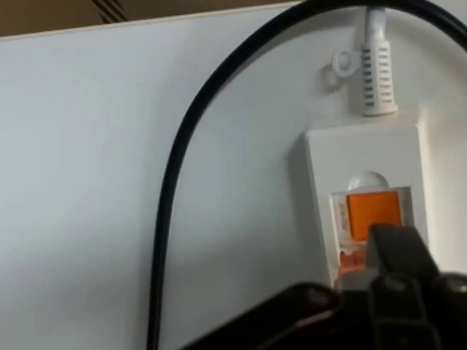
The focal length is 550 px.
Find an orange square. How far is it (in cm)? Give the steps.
Pixel: (374, 206)
Edge pixels: (349, 218), (400, 212)
Size in pixels = sqrt((400 - 349)^2 + (218 - 212)^2) = 51 px
Real size ≈ 2.1 cm
Depth = focal length * real size / size in pixels = 550 * 2.1 / 51 = 22.6 cm
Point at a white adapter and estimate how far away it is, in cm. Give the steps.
Pixel: (365, 149)
Edge pixels: (315, 204), (426, 186)
Size in pixels = sqrt((426 - 315)^2 + (204 - 186)^2) = 112 px
Real size ≈ 4.5 cm
Depth = focal length * real size / size in pixels = 550 * 4.5 / 112 = 22.1 cm
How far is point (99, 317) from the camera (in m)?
0.319
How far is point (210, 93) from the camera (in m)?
0.257
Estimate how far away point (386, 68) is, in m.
0.226
